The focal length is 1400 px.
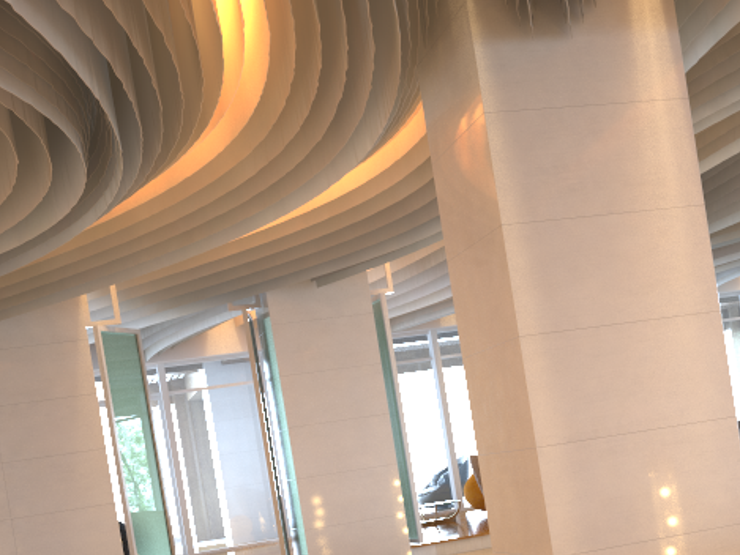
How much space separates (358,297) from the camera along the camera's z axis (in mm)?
17482

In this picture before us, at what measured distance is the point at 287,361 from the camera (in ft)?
56.4

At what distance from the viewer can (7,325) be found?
1695cm

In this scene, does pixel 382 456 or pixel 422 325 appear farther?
pixel 422 325

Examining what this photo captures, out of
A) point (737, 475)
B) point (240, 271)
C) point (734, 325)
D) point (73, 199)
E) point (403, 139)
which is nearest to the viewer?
point (737, 475)

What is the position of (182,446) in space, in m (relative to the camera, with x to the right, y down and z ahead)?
(-3.18, 2.90, 24.39)

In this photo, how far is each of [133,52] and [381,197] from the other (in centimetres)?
384

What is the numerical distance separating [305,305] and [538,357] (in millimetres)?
9716

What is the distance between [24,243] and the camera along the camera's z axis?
1293cm

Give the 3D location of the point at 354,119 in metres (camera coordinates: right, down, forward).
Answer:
(-0.09, -1.06, 9.87)

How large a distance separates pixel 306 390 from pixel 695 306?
9.62 m

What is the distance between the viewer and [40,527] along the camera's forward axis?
16.6 m

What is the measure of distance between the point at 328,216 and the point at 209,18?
4873 mm

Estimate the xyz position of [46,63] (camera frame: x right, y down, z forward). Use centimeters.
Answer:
(-174, -114, 828)

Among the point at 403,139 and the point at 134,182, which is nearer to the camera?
the point at 134,182

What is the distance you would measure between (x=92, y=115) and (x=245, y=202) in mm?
2471

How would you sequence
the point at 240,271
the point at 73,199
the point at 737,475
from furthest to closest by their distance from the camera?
the point at 240,271 > the point at 73,199 > the point at 737,475

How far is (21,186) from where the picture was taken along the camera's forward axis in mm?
11426

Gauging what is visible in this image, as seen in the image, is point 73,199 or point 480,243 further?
point 73,199

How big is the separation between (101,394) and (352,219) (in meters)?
10.8

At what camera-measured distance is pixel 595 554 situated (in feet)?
25.1

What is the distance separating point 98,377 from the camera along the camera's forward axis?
24.3m

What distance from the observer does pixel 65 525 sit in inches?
657
